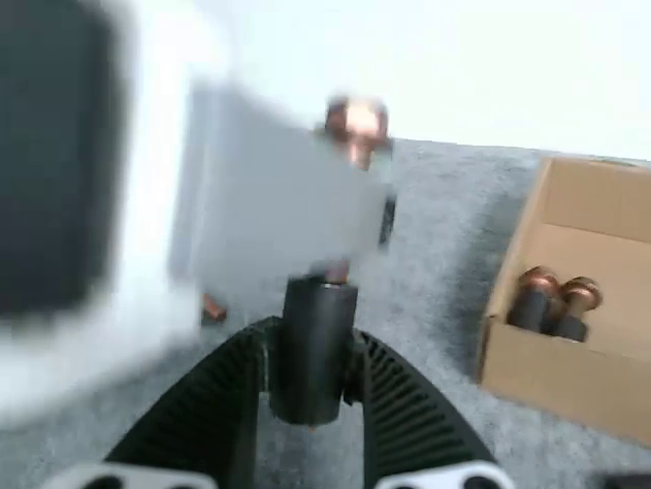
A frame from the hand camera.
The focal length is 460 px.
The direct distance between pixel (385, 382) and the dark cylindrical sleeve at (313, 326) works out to 0.9 inches.
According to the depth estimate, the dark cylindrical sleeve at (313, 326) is 4.5 inches from the camera.
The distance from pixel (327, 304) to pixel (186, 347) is 6.6 inches.
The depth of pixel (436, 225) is 13.2 inches.
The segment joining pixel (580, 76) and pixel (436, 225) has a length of 7.0 inches.
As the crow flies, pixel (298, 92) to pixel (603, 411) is 15.5 inches.
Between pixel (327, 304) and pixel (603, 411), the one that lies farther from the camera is pixel (603, 411).
